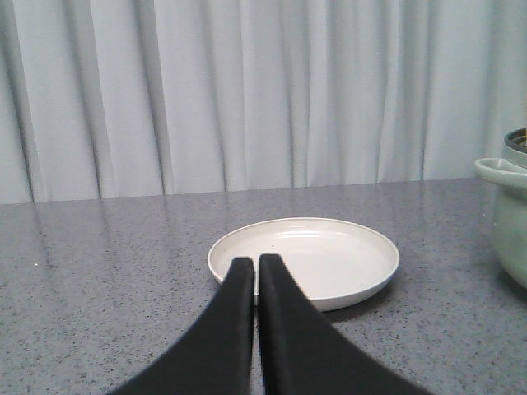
### From the wrist camera view, is the cream plate on the gripper's left side? Reply YES or NO.
NO

### Which side of the fingers is the grey-green pot on, and how far over, in cm?
19.7 centimetres to the right

### What forward distance along the approach axis separates the fingertips from the cream plate, in cm?
27.3 centimetres

### How much approach distance remains between the fingertips and the grey-green pot, in cm?
18.8 centimetres

